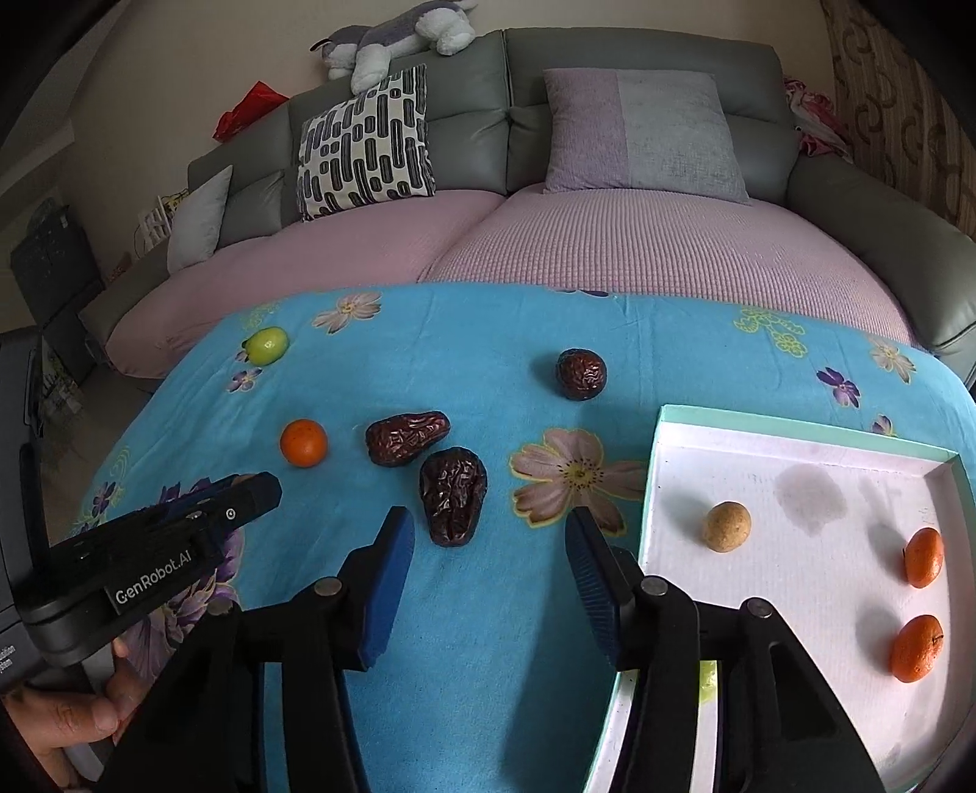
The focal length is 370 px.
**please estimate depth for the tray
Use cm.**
16.0 cm

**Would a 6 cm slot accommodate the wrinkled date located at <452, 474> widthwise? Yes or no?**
yes

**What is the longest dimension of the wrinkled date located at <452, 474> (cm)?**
5.3 cm

